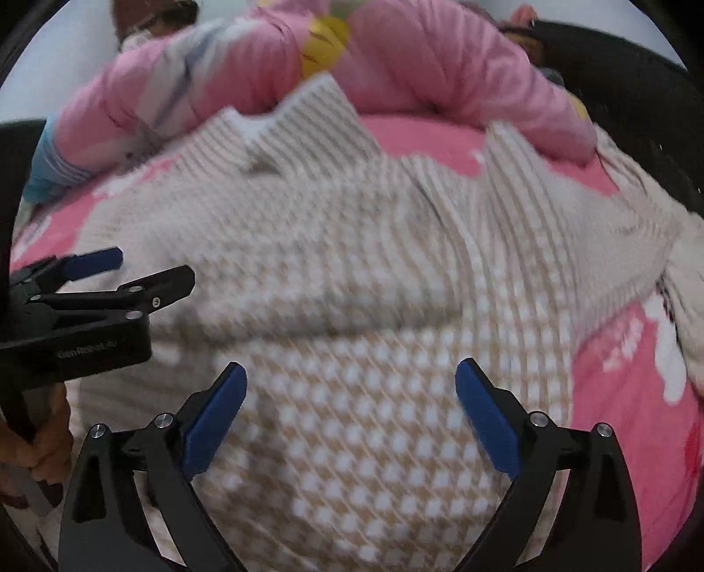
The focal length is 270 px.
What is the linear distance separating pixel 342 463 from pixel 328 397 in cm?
4.1

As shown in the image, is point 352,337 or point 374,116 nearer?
point 352,337

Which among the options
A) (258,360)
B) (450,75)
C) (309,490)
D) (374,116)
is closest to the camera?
(309,490)

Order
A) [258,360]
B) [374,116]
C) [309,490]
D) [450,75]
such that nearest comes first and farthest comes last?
[309,490] → [258,360] → [450,75] → [374,116]

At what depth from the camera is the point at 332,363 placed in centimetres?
16.1

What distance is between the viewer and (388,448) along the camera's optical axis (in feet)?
0.427

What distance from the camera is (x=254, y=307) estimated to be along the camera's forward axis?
0.167m

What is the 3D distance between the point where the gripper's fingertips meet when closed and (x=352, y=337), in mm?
42

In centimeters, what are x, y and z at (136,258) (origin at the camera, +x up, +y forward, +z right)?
(3.4, 20.8, -21.5)

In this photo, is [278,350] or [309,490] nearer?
[309,490]

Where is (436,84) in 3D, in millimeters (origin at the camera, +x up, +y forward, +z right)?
(351, 342, 145)

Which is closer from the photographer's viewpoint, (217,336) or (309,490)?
(309,490)

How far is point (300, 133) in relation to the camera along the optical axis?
0.924ft

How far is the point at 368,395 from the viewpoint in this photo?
0.148 m

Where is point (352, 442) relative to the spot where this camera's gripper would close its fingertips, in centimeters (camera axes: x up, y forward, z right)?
(-4.6, 0.4, 0.0)

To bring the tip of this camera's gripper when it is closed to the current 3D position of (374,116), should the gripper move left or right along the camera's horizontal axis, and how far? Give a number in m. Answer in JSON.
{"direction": "right", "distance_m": 0.043}

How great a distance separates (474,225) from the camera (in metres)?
0.207

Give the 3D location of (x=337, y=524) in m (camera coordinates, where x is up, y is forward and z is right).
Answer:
(-0.124, 0.106, -0.007)

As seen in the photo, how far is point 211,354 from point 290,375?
0.198ft

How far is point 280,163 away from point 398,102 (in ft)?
0.897

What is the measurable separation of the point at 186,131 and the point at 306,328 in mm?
541

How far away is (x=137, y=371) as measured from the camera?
0.153m

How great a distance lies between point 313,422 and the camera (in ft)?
0.464

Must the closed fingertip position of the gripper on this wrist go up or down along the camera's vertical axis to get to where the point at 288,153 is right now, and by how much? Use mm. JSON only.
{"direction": "up", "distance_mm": 201}

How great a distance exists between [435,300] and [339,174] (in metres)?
0.185

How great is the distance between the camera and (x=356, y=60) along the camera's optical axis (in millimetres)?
331
